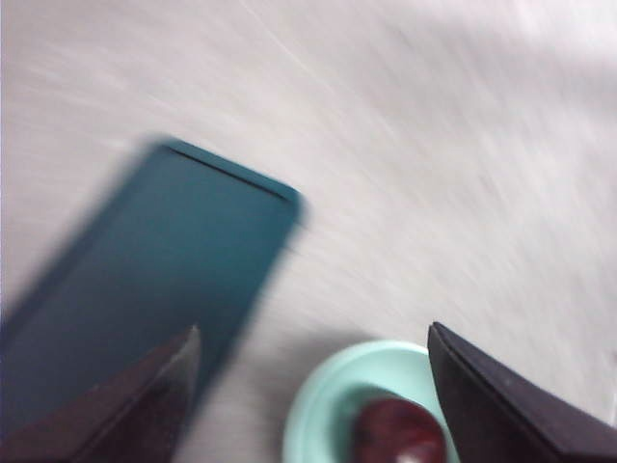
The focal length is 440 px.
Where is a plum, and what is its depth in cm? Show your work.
Location: (397, 432)
Edge pixels: (354, 430), (442, 430)
Size in the image = 442 − 354 = 88 px
Actual size ≈ 5.2 cm
Depth = focal length × actual size / size in the image = 440 × 5.2 / 88 = 26.0 cm
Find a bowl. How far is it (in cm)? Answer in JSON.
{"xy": [318, 406], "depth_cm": 27.3}
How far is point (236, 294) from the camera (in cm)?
32.9
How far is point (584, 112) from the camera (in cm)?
42.5
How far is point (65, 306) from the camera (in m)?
0.324
